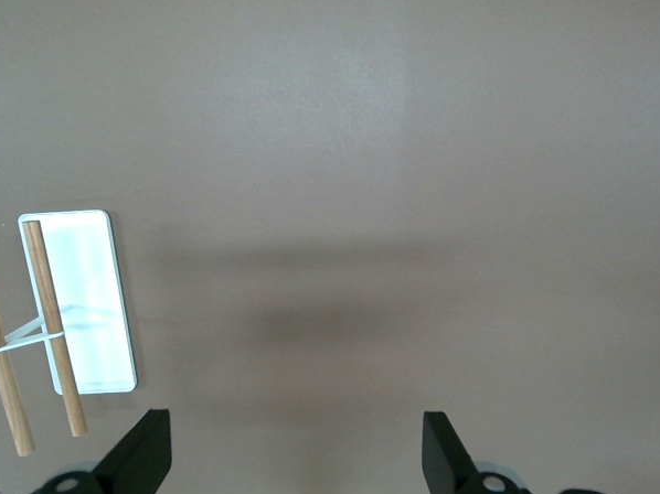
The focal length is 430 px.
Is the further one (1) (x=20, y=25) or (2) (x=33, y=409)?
(2) (x=33, y=409)

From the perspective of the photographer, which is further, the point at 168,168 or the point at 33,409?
the point at 33,409

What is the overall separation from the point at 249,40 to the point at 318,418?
476 millimetres

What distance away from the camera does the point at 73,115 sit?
1.591 ft

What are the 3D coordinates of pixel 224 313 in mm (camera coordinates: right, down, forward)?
(-133, 85, 538)

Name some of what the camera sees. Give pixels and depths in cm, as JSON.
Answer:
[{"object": "rack", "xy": [81, 310], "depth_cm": 52.9}]

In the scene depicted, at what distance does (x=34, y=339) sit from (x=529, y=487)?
2.169 feet

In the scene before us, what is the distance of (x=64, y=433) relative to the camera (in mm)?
572

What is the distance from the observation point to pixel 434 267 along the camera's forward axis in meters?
0.530

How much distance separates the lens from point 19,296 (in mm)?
529

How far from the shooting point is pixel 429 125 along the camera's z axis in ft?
1.620

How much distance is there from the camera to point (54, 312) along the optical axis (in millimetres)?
429

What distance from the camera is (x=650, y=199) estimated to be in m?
0.516

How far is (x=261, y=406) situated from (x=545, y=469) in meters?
0.412

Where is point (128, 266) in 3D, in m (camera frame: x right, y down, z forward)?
(-0.249, 0.024, 0.523)

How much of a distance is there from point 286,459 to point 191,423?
0.459ft

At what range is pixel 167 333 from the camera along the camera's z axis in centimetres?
54.2
